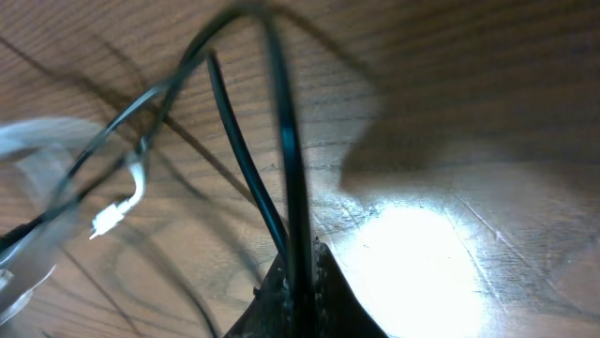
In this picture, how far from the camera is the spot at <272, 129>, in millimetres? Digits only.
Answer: 120
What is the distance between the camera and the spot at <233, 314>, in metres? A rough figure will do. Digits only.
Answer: 0.17
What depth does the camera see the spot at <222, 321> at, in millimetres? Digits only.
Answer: 175
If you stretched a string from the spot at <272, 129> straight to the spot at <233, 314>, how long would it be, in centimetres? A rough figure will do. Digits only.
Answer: 11
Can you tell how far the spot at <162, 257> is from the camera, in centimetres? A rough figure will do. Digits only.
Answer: 18
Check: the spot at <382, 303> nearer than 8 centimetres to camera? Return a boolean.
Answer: False
